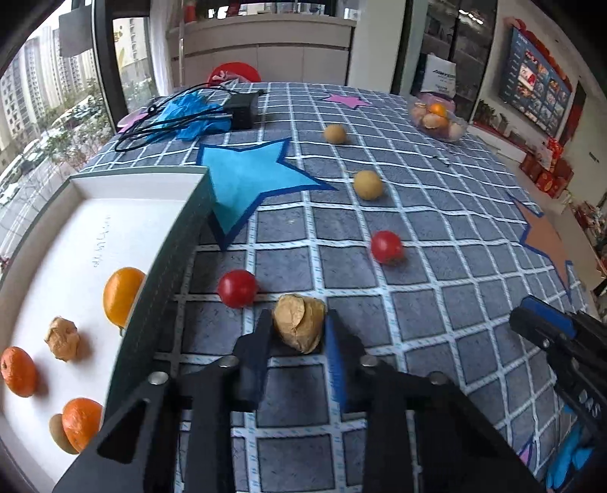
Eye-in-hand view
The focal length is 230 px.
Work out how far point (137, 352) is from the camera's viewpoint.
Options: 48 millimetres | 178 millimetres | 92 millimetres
92 millimetres
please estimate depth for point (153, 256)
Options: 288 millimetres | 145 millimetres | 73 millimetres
145 millimetres
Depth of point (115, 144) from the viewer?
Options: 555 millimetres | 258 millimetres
258 millimetres
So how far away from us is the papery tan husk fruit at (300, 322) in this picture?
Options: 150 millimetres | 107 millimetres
107 millimetres
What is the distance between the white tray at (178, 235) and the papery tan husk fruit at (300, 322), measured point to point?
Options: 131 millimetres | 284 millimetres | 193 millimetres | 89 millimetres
89 millimetres
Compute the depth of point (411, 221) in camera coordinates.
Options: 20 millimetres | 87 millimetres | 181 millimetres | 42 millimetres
181 millimetres
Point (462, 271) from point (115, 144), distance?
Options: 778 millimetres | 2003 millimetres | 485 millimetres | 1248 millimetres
485 millimetres
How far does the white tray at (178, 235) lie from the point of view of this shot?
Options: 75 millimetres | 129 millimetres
129 millimetres
